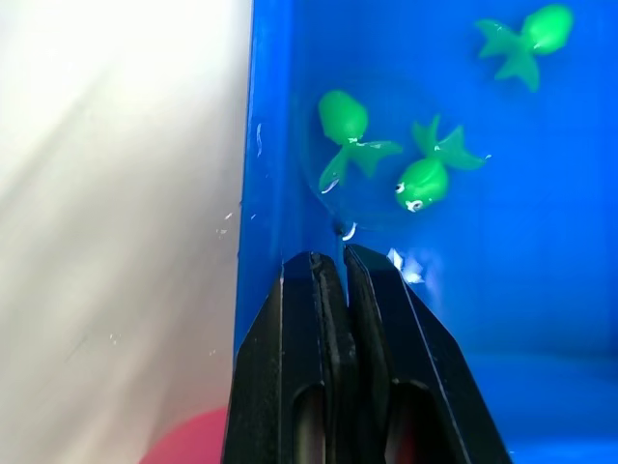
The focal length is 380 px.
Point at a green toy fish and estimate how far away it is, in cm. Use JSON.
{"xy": [546, 31], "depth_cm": 15.8}
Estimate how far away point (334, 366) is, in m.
0.060
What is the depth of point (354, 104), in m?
0.153
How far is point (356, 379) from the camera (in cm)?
6.2
